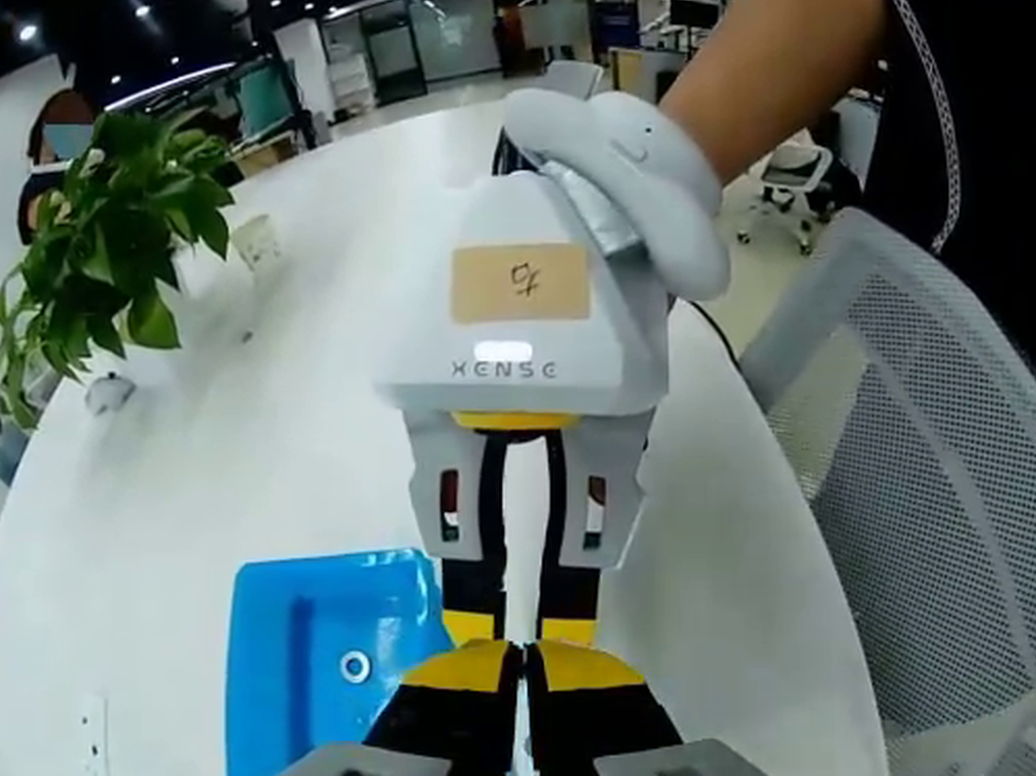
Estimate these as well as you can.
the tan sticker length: 0.025 m
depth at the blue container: 0.232 m
